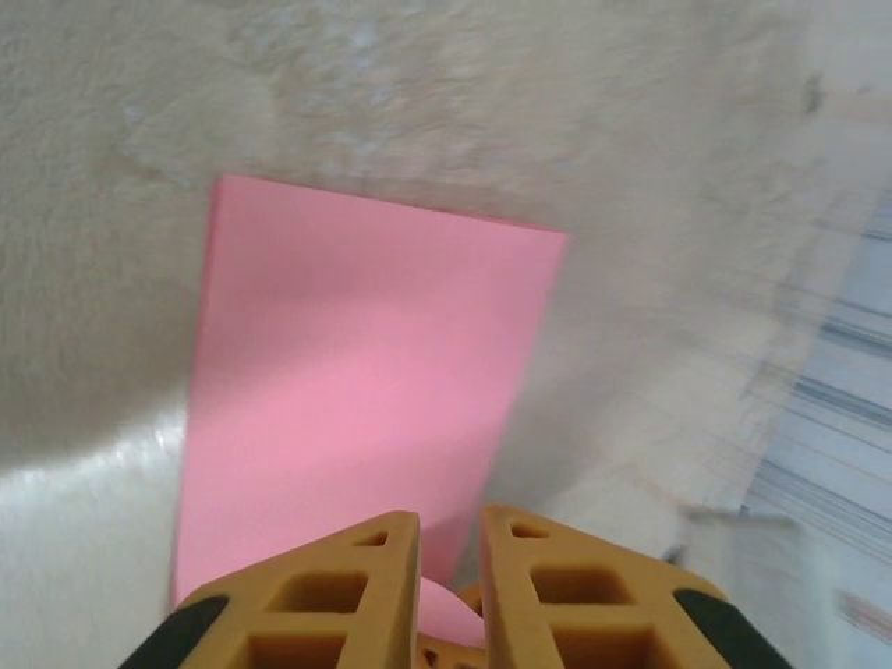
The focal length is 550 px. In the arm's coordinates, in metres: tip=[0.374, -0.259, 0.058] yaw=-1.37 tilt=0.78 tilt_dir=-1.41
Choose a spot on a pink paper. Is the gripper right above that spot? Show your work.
Pink paper: pixel (367, 331)
Where the gripper would land: (311, 422)
Gap right in the picture: about 0.016 m
Gap up in the picture: about 0.017 m
Picture right, in the arm's axes = (cos(yaw), sin(yaw)) = (cos(-1.37), sin(-1.37)) = (0.199, -0.980)
Picture up, in the arm's axes = (-sin(yaw), cos(yaw)) = (0.980, 0.199)
Move = gap right * picture right + gap up * picture up = 0.016 * (0.199, -0.980) + 0.017 * (0.980, 0.199) = (0.020, -0.012) m
Target = tip + move = (0.374, -0.259) + (0.020, -0.012) = (0.394, -0.271) m
Length of the move = sqrt(0.020^2 + (-0.012)^2) = 0.023 m
Lined up (within 0.02 m)? 0.023 >= 0.02, so no
